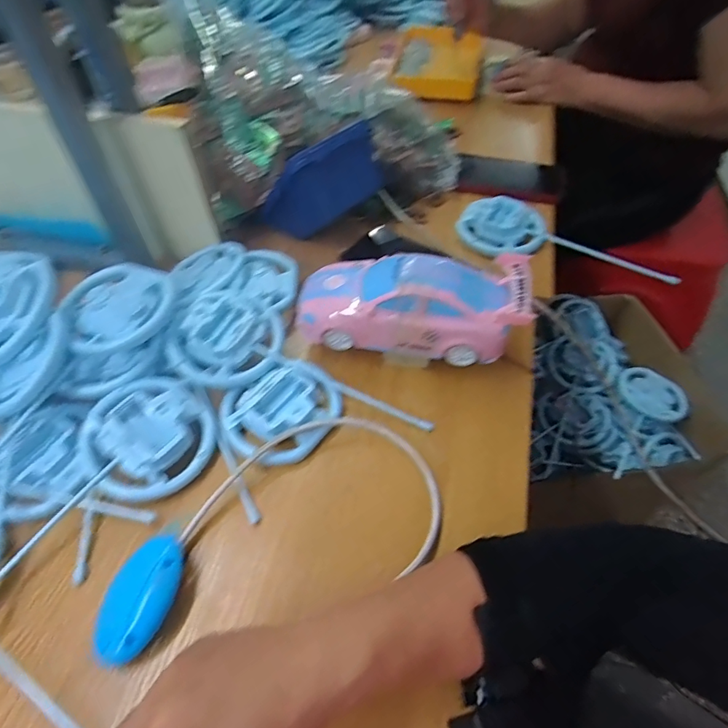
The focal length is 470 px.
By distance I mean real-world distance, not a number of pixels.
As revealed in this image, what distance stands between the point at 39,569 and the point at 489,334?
398 millimetres

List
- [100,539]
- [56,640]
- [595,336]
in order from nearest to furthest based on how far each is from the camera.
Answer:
[56,640] → [100,539] → [595,336]

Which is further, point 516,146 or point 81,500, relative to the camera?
point 516,146

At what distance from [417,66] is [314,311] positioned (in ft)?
2.199

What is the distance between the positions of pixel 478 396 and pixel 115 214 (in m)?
0.414

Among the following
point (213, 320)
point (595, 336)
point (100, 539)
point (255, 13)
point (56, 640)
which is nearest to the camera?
point (56, 640)

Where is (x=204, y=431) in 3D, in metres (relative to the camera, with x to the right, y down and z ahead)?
(-0.137, 0.058, 0.404)

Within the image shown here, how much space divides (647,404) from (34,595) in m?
0.769

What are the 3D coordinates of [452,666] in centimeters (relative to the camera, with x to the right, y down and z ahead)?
(4.8, 16.2, 24.9)

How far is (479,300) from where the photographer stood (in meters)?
0.411

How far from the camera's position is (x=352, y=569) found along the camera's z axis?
1.183ft

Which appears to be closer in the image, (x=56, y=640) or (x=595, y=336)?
(x=56, y=640)

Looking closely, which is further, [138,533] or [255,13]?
[255,13]

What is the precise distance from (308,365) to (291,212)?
0.198 m

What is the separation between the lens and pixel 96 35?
1.424 ft

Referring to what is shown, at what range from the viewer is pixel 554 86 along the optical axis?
30.08 inches

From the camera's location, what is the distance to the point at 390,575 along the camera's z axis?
0.357 metres

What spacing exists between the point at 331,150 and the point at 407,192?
157 millimetres

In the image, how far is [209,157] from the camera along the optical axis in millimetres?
527

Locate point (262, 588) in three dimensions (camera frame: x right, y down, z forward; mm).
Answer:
(-74, 165, 343)

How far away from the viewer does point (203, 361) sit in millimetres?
424

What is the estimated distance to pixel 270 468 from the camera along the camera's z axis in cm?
39.9

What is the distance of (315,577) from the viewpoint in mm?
355
